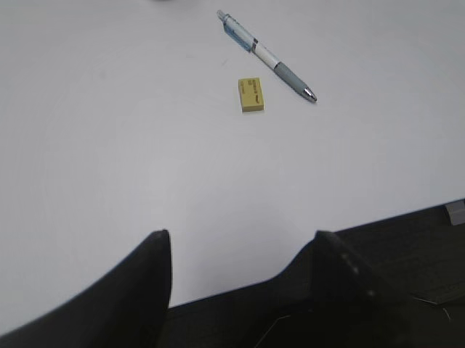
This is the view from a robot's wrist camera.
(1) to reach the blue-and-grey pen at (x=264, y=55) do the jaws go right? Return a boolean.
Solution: True
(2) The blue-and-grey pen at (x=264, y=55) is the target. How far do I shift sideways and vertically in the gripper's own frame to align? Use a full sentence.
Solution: To line the gripper up with the blue-and-grey pen at (x=264, y=55) in its own frame, it should move 2.9cm right and 4.2cm up.
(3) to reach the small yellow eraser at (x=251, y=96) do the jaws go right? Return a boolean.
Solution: True
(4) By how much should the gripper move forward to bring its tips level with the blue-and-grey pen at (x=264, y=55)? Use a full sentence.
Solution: The fingertips would draw even with the blue-and-grey pen at (x=264, y=55) after a forward move of 28.9cm.
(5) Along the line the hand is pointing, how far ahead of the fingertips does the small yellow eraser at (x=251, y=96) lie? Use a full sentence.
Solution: Along the tool axis, the small yellow eraser at (x=251, y=96) sits beyond the tool tip by 25.1cm.
